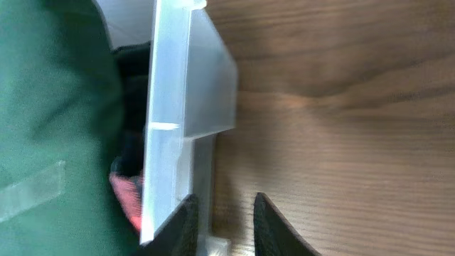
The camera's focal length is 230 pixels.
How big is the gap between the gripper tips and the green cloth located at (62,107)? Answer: 7.8 centimeters
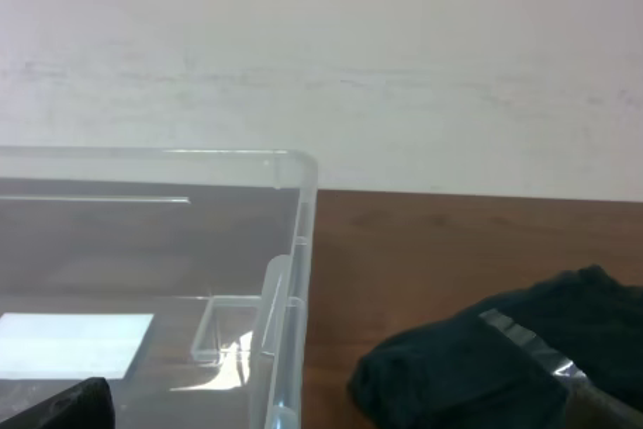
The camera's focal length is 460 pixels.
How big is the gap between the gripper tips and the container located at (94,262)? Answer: 34.5 centimeters
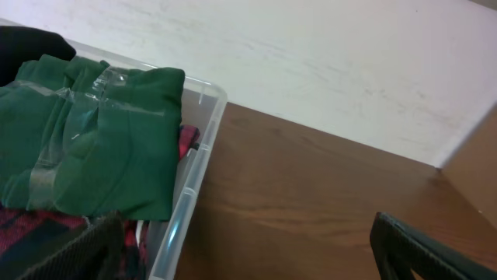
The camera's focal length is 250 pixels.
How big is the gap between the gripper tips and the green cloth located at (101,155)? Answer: 9.9 centimeters
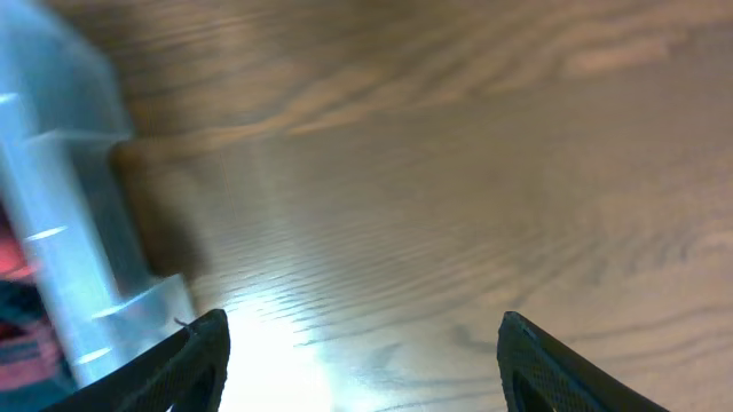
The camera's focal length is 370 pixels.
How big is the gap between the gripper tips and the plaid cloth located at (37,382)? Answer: 18.3 centimeters
